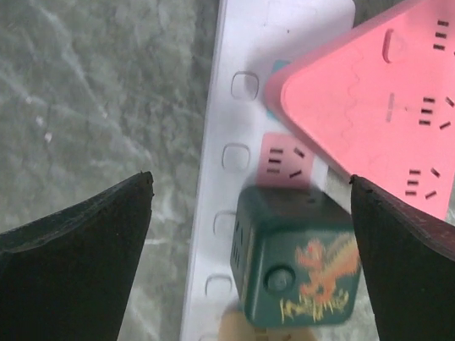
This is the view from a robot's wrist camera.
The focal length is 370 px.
Side of the gripper the dark green plug seen at (294, 251) is on (as seen in the image): right
The sideways direction that takes the gripper toward the white power strip seen at (282, 19) is right.
In this shot, the vertical image direction of the dark green plug seen at (294, 251) with respect to the white power strip seen at (282, 19) is down.
